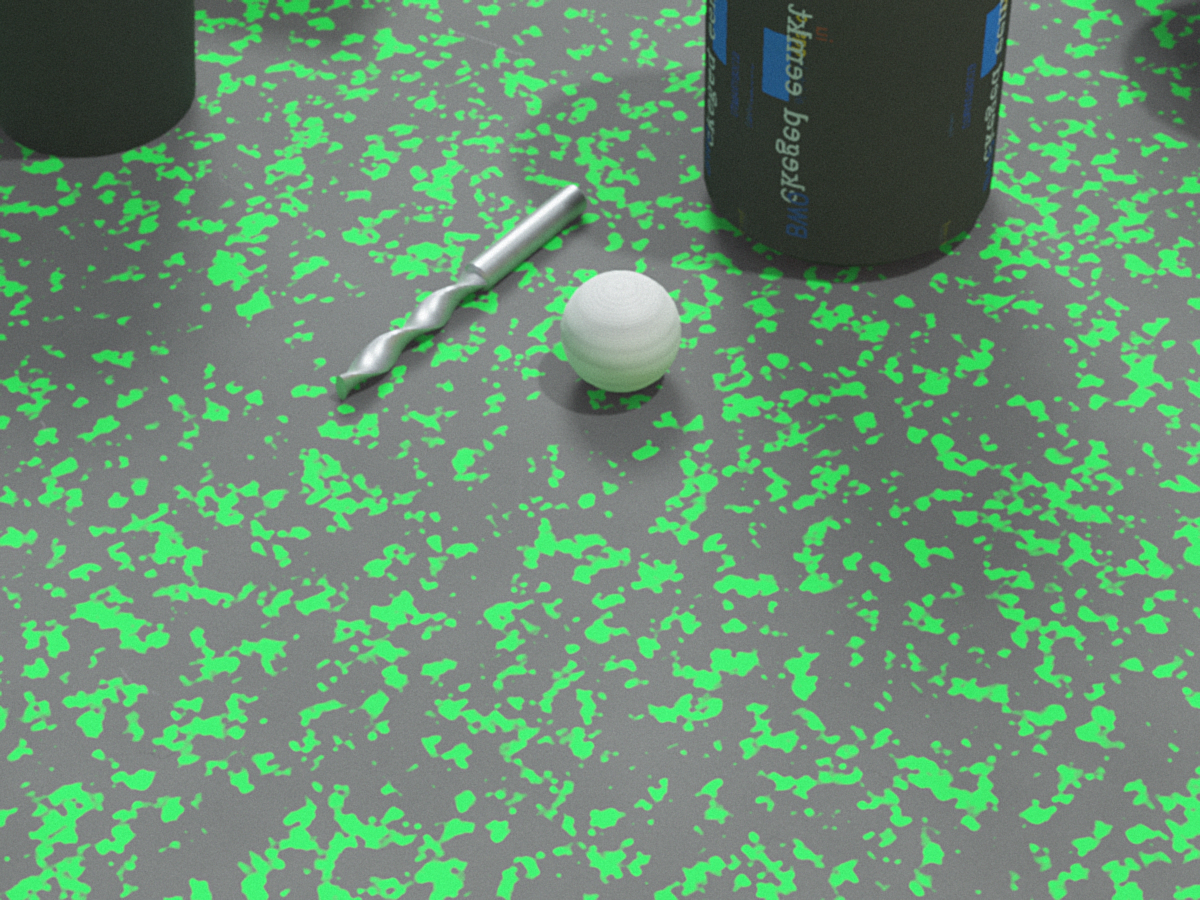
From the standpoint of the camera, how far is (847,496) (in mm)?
537

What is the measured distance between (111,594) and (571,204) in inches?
5.70

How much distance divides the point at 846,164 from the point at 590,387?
0.072 meters

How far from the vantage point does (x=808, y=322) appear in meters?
0.575

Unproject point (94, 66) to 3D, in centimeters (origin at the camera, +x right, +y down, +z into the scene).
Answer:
(-11.6, -8.8, 60.0)

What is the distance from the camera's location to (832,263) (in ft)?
1.907

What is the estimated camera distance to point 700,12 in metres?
0.659

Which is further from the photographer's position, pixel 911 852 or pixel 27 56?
pixel 27 56

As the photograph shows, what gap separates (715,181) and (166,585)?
6.20 inches

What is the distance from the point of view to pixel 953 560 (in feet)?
1.719

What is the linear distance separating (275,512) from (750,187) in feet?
0.421

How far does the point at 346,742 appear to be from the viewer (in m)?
0.493

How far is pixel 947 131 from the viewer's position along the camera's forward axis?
0.561 metres

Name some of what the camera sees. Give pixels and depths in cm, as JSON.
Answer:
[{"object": "ball", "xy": [620, 331], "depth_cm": 54.2}]

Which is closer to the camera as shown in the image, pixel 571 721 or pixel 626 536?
pixel 571 721

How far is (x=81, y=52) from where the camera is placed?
1.957ft

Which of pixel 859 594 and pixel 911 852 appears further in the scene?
pixel 859 594

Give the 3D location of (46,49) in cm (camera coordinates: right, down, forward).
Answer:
(-12.6, -9.1, 59.5)
